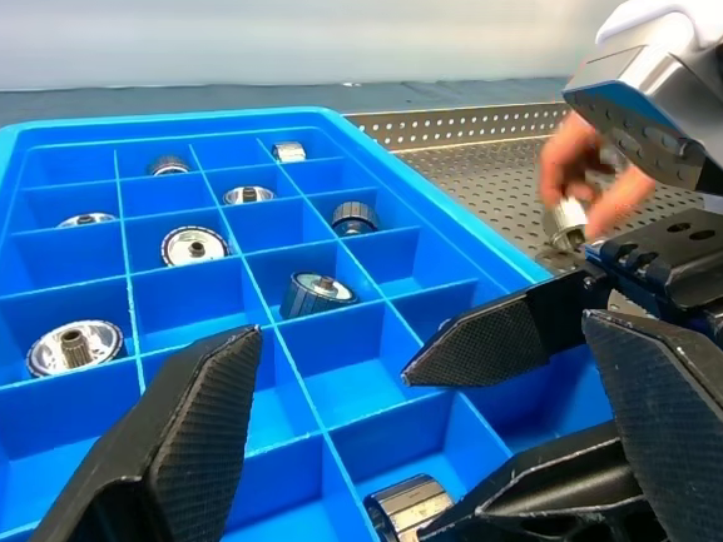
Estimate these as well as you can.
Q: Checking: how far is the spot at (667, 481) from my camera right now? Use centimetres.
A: about 7.6 centimetres
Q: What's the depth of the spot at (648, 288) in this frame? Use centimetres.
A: about 13.0 centimetres
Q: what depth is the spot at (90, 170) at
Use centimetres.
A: about 32.3 centimetres
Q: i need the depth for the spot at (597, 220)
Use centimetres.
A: about 33.4 centimetres
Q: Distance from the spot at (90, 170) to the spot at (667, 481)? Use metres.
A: about 0.347 metres
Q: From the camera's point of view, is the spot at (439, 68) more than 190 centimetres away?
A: no
